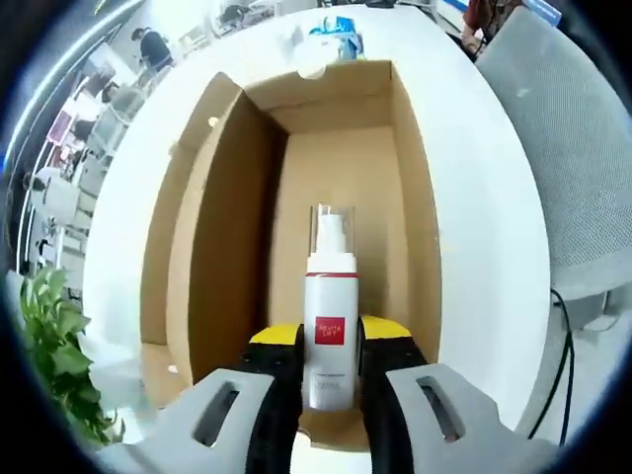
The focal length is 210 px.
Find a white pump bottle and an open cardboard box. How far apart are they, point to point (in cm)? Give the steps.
White pump bottle: pixel (332, 326), depth ≈ 9.6 cm
Open cardboard box: pixel (341, 177), depth ≈ 21.5 cm
Difference across the image ≈ 10.3 cm
Depth difference = 21.5 − 9.6 = 11.9 cm
Distance = √(difference across the image² + depth difference²) = √(10.3² + 11.9²) = 15.7 cm
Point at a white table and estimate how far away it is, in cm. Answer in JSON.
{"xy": [485, 227], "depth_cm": 17.0}
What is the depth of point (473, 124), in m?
0.204
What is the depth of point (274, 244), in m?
0.210
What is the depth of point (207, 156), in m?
0.156
